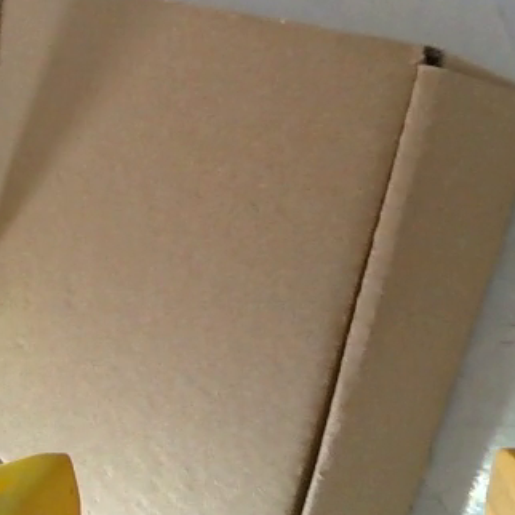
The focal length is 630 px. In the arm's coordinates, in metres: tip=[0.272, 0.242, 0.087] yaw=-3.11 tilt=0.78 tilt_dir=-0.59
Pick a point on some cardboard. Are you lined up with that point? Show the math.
Cardboard: at (240, 216)
Where the gripper would land if lowered straight down: (477, 383)
Gap right in the image: about -0.027 m
Gap up in the image: about 0.041 m
Image right, in the arm's axes = (cos(yaw), sin(yaw)) = (cos(-3.11), sin(-3.11)) = (-1.000, -0.032)
Image up, in the arm's axes = (-sin(yaw), cos(yaw)) = (0.032, -1.000)
Move = gap right * image right + gap up * image up = -0.027 * (-1.000, -0.032) + 0.041 * (0.032, -1.000) = (0.028, -0.040) m
New position = tip + move = (0.272, 0.242) + (0.028, -0.040) = (0.300, 0.202) m
Distance to move = sqrt(0.028^2 + (-0.040)^2) = 0.049 m
Lined up (within 0.02 m)? 0.049 >= 0.02, so no
